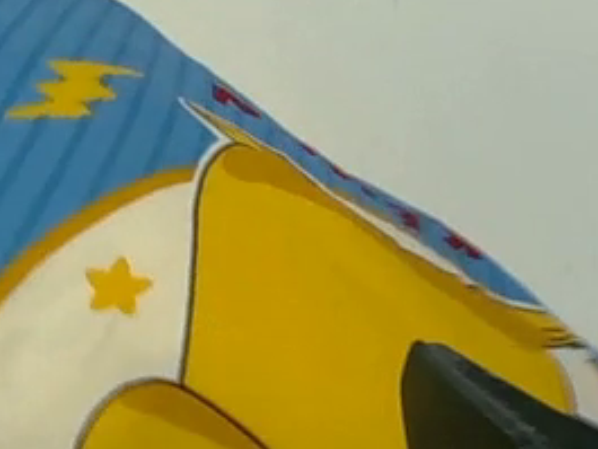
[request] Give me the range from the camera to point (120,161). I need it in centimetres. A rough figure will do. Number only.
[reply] 25
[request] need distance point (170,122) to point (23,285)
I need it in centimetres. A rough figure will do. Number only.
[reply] 7
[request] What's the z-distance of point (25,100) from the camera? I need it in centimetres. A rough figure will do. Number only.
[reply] 25
